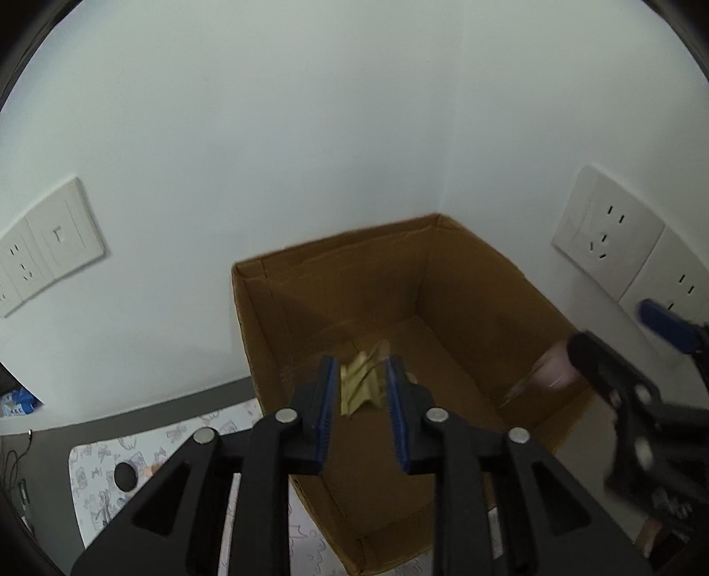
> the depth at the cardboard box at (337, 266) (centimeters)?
approx. 32.5 centimeters
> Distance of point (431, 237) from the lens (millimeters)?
approx. 361 millimeters
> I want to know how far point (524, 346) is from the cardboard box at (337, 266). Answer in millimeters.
approx. 246 millimeters
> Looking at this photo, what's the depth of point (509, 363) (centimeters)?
approx. 31.0 centimeters
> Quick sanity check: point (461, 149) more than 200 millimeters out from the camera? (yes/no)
yes
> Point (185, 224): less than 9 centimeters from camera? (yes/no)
no
